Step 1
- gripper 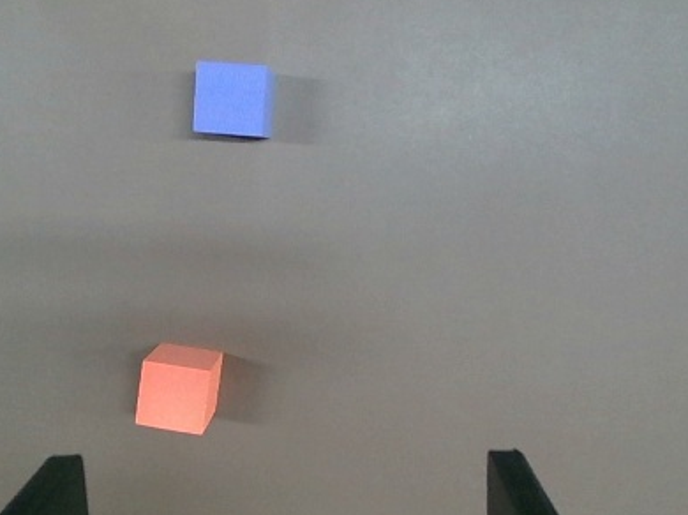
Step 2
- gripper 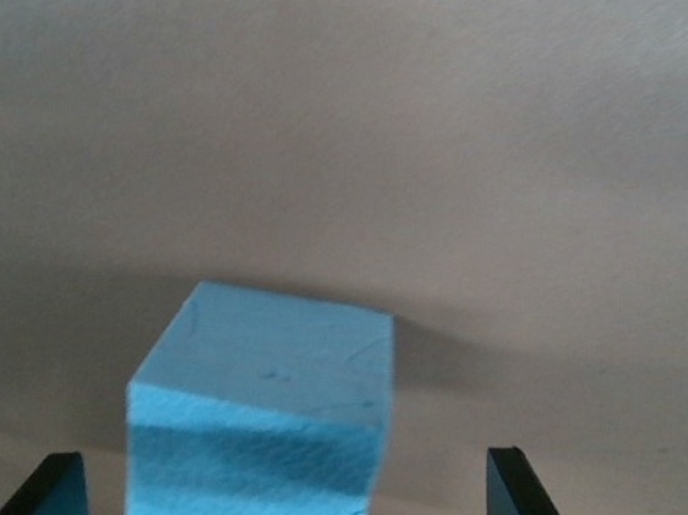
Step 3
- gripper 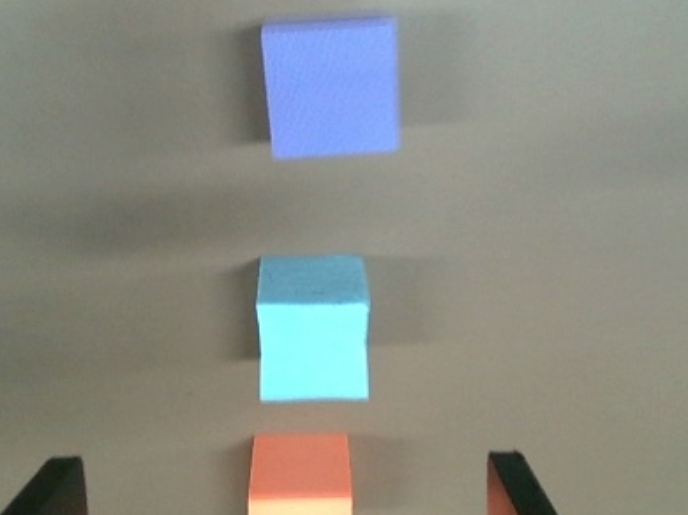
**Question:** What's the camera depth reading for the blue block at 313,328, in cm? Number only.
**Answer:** 35.0

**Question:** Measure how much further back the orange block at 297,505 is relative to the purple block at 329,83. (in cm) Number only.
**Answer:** 10.6

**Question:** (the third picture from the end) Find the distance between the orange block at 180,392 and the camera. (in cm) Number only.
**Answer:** 61.3

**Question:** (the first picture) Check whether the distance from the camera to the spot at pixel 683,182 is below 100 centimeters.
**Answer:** Yes.

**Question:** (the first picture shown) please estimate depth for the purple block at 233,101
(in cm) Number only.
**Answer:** 57.0

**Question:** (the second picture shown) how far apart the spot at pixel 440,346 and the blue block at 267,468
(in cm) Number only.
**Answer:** 7.5

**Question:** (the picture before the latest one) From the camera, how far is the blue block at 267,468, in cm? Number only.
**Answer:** 15.4

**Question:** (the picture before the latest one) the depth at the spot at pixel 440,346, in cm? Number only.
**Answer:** 21.0

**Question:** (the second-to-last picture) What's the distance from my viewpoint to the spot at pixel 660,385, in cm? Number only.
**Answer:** 20.8

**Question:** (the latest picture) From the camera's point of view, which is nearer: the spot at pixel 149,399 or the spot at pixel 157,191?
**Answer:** spot at pixel 157,191

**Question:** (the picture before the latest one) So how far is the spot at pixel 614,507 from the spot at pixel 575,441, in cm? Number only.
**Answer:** 2.8

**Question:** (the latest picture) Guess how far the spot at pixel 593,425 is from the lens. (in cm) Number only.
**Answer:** 46.5

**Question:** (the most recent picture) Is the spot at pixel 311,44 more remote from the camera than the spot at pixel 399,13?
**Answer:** No.

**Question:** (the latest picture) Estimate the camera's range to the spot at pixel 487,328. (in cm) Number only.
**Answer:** 42.8

